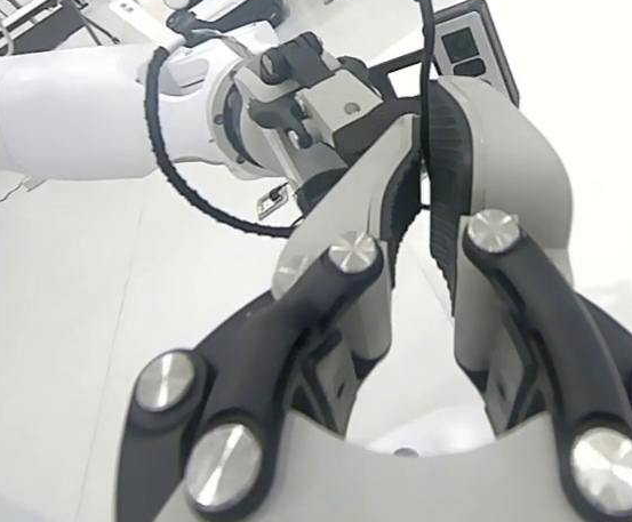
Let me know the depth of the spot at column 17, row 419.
81.0 in
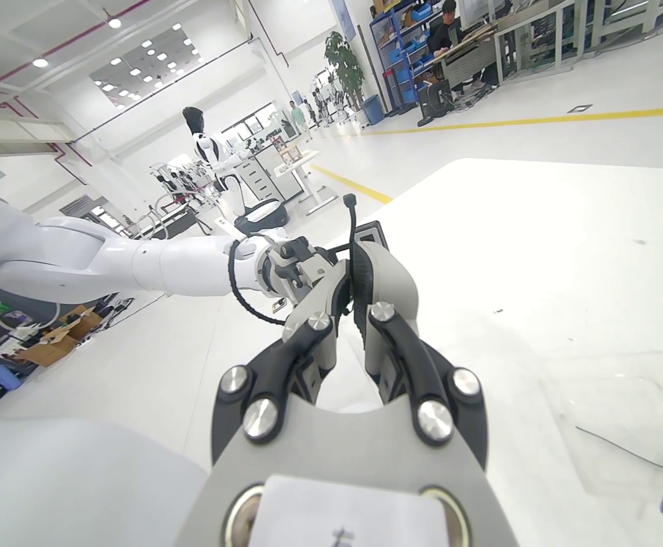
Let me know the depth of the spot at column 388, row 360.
3.2 in
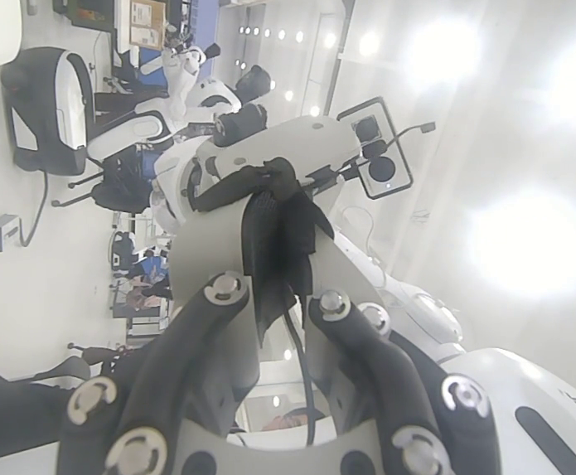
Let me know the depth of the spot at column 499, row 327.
168.2 in
